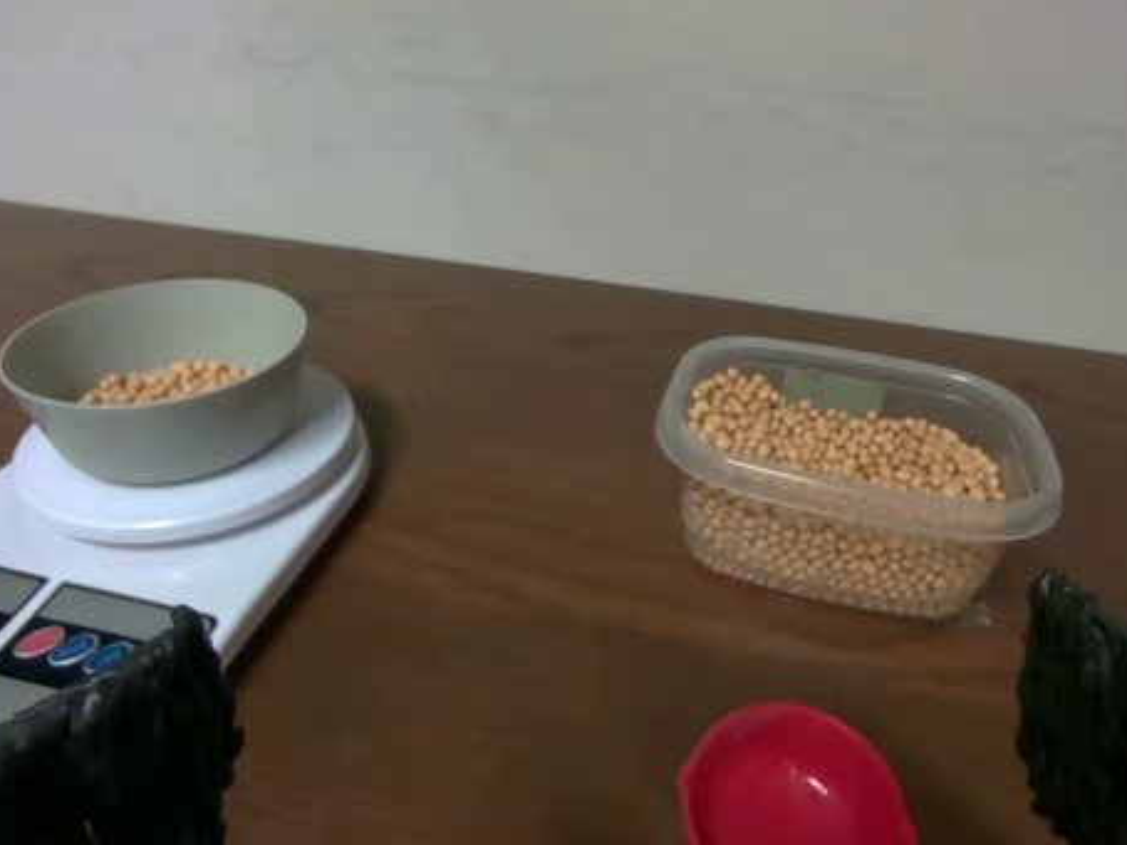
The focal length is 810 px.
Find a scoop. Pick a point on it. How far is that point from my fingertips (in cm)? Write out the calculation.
Where the fingertips would meet: pixel (599, 691), depth ≈ 9.5 cm
Scoop: pixel (788, 781), depth ≈ 25.4 cm
Forward = object depth - fingertip depth = 25.4 - 9.5 = 15.9 cm
Right of the fingertips ≈ 6.0 cm
Down from the fingertips ≈ 8.8 cm
Distance = √(forward² + right² + down²) = √(15.9² + 6.0² + 8.8²) = 19.1 cm
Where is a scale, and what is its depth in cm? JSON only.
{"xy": [33, 581], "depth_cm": 30.1}
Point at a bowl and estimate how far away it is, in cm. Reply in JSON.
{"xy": [144, 325], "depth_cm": 38.2}
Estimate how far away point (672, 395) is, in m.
0.348
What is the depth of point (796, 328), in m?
0.583
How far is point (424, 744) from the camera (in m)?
0.277
